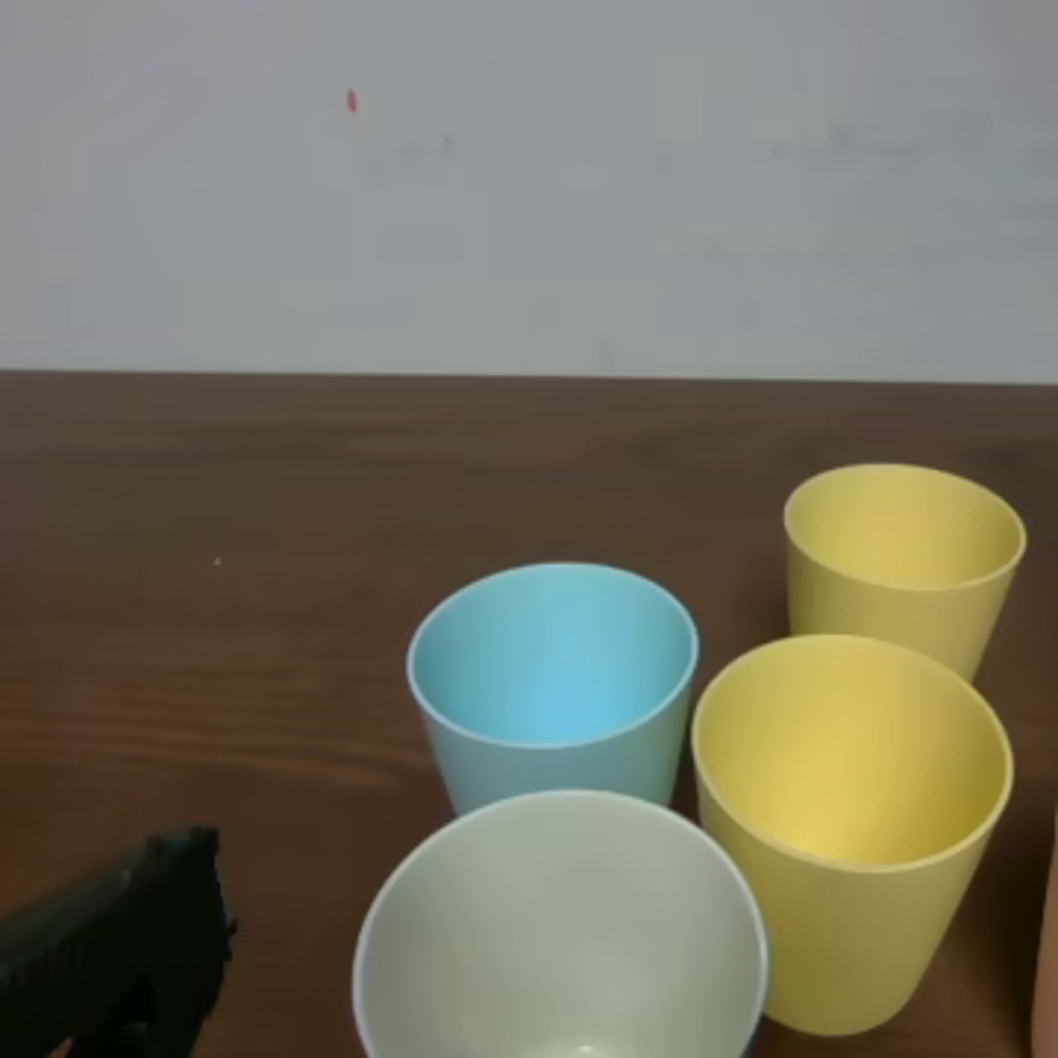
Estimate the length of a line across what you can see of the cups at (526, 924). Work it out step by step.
True span ≈ 7.8 cm
Endpoints: (365, 924), (762, 924)
Apparent span = 762 − 365 = 397 px
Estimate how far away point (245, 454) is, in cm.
51.7
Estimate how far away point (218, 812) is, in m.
0.31
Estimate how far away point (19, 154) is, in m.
0.54
